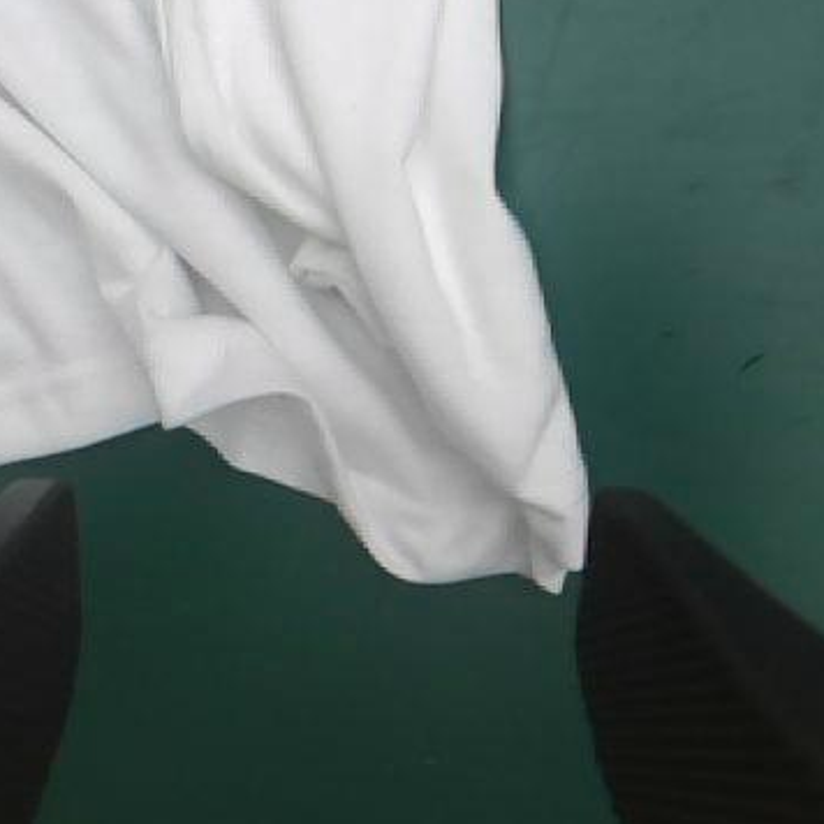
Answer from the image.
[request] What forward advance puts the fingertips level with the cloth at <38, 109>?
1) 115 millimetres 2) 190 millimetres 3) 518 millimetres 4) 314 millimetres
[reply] 2
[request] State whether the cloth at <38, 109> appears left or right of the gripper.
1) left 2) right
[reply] 1
